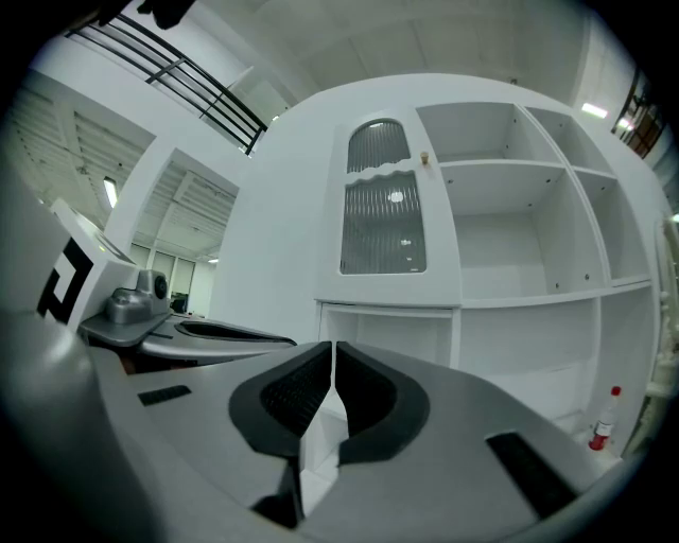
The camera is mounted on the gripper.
Is the surface at x=454, y=295 further back in the scene than the surface at x=370, y=187? Return JSON.
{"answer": false}

The surface at x=464, y=322 or the door near x=385, y=213: which one is nearer the camera? Return JSON.
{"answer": "door near x=385, y=213"}

From the camera, how far is the surface at x=457, y=152 in inches? Return JSON.
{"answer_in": 19.7}

